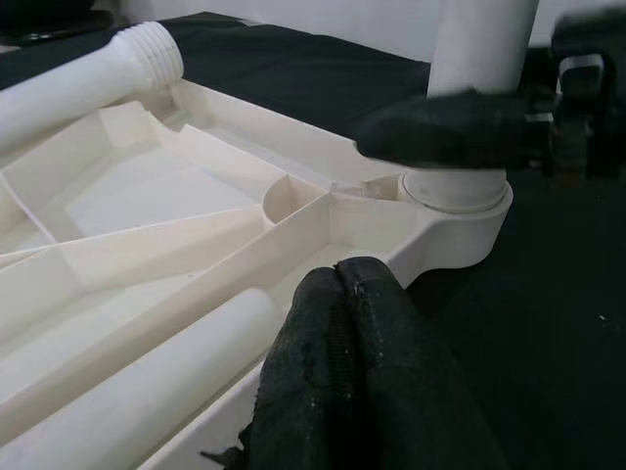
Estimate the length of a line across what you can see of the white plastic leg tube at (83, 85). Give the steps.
Actual size ≈ 3.9 cm
Edge pixels: (73, 61), (93, 110)
Size in pixels = √((93 − 73)² + (110 − 61)²) = 53 px
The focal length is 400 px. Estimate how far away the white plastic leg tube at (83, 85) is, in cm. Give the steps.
Distance = focal length × actual size / size in pixels = 400 × 3.9 / 53 = 29.4 cm
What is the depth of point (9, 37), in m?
0.851
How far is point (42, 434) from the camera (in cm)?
11.9
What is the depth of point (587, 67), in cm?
13.6
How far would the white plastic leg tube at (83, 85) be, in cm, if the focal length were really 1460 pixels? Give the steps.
Distance = focal length × actual size / size in pixels = 1460 × 3.9 / 53 = 107.4 cm
